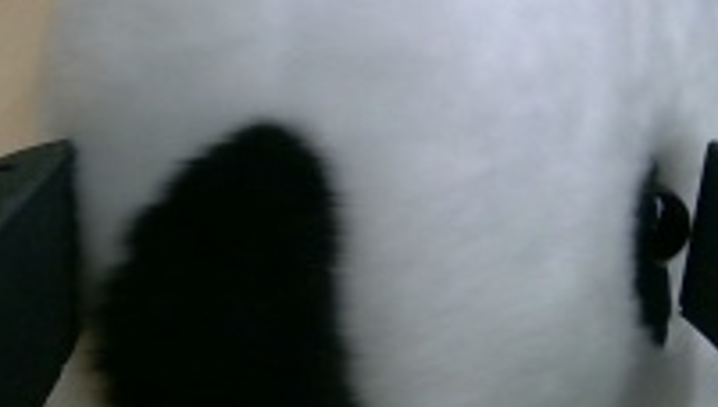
**I want to know how far the surface at (573, 76) is from the camera. Give it in inches. Return JSON.**
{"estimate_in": 4.4}

**Depth to the surface at (466, 76), please. Give it in inches. Return JSON.**
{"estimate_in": 4.2}

**Find the depth of the surface at (301, 173). Give it in inches. Return JSON.**
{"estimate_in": 4.2}

**i need the depth for the surface at (634, 23)
Give it in inches. Return JSON.**
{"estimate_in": 4.8}

**Where along the depth axis is the surface at (283, 380), counting from the camera, in inches? Return JSON.**
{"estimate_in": 4.3}

**Quick one: depth of the surface at (512, 30), in inches? Return JSON.**
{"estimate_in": 4.2}

